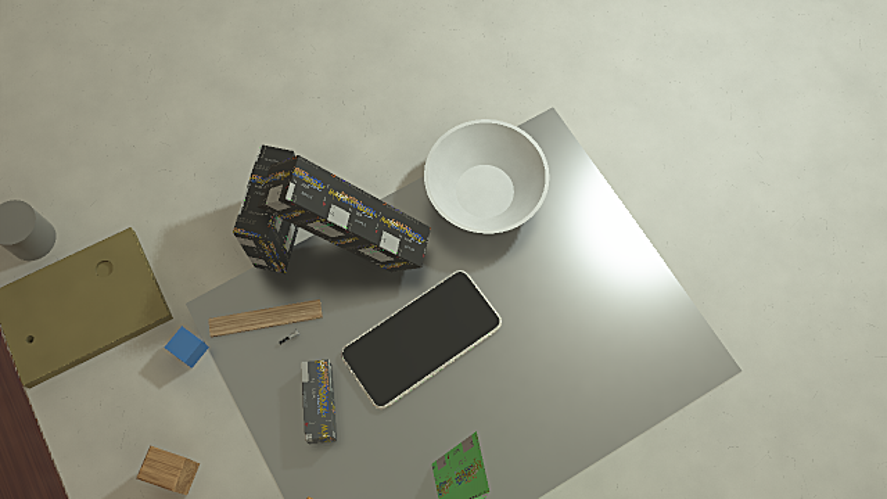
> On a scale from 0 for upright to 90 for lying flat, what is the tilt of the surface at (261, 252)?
0 degrees.
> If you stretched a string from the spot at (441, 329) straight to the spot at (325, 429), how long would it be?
14.8 cm.
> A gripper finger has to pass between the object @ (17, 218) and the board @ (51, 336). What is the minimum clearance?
1.8 cm.
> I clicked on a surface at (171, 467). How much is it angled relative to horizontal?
1 degree.
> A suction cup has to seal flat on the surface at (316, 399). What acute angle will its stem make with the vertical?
0 degrees.
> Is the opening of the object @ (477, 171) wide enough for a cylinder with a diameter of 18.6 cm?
No.
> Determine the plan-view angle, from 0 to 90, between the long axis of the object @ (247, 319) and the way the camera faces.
80 degrees.
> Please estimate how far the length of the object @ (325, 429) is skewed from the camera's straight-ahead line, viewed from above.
6 degrees.
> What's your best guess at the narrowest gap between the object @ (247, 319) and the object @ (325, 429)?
4.7 cm.
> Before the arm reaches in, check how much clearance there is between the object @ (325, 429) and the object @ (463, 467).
9.3 cm.
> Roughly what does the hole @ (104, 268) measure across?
1.8 cm.
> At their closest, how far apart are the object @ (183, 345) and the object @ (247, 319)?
0.9 cm.
